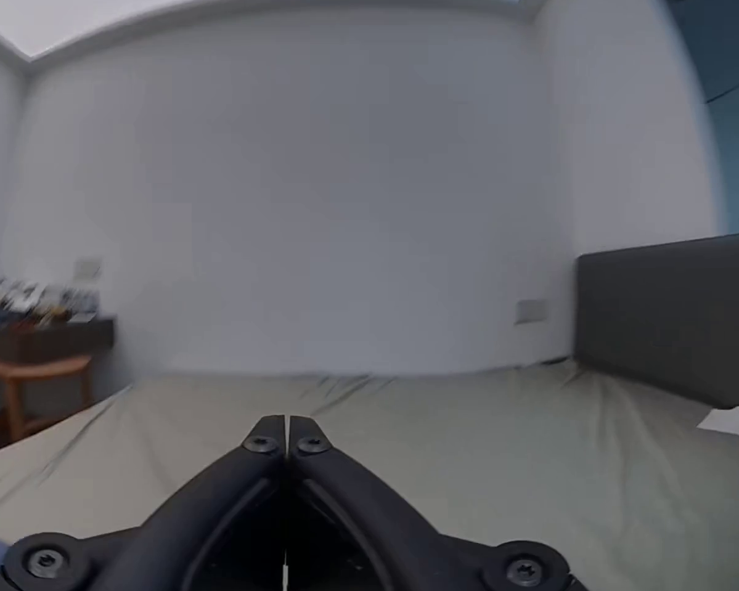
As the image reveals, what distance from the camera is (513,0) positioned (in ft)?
4.83

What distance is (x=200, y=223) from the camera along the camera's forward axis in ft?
4.69

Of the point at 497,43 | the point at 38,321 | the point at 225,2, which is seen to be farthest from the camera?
the point at 497,43

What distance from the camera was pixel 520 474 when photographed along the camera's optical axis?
27.82 inches

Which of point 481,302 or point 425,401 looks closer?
point 425,401

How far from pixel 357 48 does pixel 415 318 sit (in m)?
1.35

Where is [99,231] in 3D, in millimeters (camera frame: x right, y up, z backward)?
(-1332, 305, -1368)

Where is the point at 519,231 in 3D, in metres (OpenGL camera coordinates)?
(0.720, 0.285, -1.579)

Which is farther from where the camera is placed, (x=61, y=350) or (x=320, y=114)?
(x=320, y=114)

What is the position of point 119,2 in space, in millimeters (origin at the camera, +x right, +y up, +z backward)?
(-1457, 1847, -1255)

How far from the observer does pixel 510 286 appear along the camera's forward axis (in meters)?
1.58

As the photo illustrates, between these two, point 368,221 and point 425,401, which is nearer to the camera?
point 425,401

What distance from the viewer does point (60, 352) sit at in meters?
1.00

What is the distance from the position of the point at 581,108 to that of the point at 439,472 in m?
1.70

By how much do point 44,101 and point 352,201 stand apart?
2071 mm

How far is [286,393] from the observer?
1322 mm

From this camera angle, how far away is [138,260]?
4.594 ft

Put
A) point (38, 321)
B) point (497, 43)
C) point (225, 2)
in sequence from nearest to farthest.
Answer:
point (38, 321)
point (225, 2)
point (497, 43)

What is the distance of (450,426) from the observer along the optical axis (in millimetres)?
1029

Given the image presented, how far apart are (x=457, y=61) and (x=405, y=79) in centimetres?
33.0

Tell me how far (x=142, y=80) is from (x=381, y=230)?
4.997ft

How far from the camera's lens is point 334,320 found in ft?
4.92

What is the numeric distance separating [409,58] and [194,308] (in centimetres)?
161.8
